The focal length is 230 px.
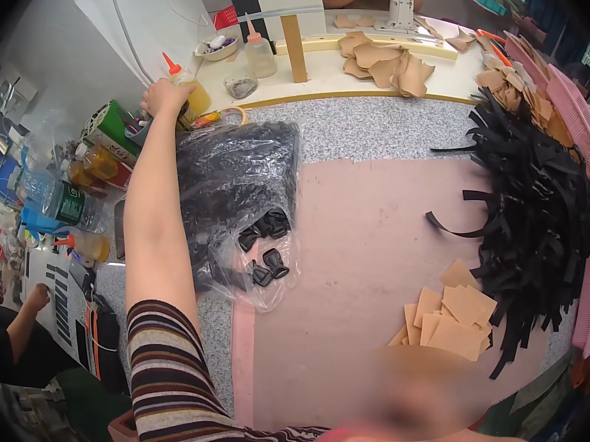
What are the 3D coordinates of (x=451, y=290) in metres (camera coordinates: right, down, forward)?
(0.253, 0.110, 0.287)

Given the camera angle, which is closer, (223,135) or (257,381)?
(257,381)

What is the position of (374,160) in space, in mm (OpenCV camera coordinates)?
(143, -110, 379)

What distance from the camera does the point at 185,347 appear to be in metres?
0.159

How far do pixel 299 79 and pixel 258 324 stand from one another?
0.489 metres

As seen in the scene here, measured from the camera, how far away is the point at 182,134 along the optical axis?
15.15 inches

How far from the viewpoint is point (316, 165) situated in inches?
15.34

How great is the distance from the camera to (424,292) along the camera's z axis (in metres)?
0.299

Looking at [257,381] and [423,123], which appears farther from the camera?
[423,123]

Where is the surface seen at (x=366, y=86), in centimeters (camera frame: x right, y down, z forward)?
(15.7, -29.6, 41.4)

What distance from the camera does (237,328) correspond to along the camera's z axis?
330mm

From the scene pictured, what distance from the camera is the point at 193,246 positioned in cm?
34.4

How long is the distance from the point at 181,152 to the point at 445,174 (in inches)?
19.69

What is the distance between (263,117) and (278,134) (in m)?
0.112

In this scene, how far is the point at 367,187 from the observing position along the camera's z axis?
1.211ft

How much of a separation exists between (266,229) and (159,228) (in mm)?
174

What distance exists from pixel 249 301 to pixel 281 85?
1.479 ft

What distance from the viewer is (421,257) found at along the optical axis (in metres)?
0.323

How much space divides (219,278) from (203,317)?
8.8 centimetres

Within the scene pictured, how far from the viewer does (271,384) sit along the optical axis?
297 mm
